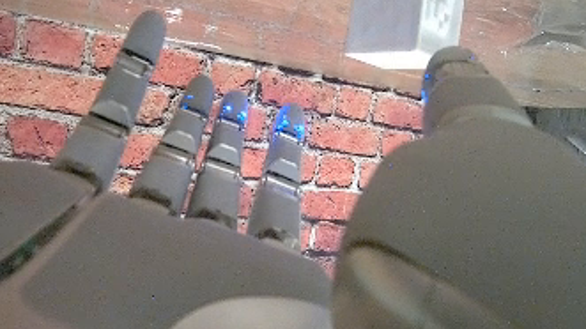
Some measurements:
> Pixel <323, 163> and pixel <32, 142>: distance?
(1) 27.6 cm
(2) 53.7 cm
(2) 53.7 cm
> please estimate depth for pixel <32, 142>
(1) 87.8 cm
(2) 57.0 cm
(2) 57.0 cm
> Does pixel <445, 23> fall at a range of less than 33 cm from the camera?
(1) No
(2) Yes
(2) Yes
